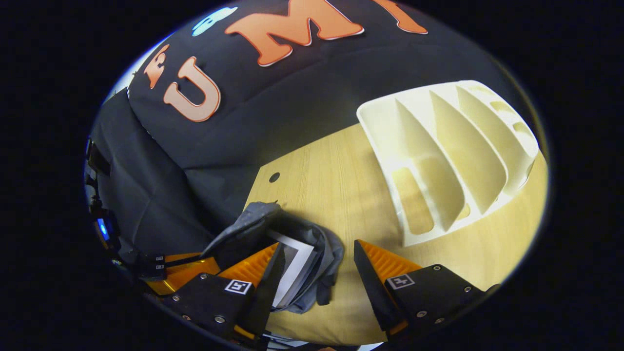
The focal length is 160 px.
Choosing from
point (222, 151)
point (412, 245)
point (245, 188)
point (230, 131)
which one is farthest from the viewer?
point (245, 188)

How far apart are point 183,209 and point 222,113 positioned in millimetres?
607

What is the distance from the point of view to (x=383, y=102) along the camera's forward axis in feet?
0.76

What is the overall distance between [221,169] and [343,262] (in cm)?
82.1

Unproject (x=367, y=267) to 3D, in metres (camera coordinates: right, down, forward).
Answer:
(0.043, 0.078, 0.098)

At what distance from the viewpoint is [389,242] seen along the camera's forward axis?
0.23m

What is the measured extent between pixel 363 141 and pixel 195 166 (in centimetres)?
91.9

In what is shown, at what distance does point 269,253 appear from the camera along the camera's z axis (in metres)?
0.12

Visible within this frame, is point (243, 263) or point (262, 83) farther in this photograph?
point (262, 83)

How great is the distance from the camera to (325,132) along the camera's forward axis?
613 mm

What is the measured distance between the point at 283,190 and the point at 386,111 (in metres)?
0.41

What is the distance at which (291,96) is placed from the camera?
46.6 cm

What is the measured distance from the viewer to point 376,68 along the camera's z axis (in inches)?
14.05

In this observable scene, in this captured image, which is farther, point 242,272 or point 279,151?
point 279,151

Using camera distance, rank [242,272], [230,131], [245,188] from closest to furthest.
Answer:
1. [242,272]
2. [230,131]
3. [245,188]

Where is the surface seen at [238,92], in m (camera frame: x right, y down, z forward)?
(-0.267, -0.352, 0.428)

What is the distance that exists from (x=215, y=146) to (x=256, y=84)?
411 mm

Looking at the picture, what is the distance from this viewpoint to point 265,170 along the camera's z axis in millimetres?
747

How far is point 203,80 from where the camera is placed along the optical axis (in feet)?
1.14

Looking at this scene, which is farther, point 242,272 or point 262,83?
point 262,83

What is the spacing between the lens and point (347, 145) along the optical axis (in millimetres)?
509

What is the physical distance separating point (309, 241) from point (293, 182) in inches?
10.93

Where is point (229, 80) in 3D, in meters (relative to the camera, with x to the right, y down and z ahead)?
(-0.290, -0.390, 0.380)
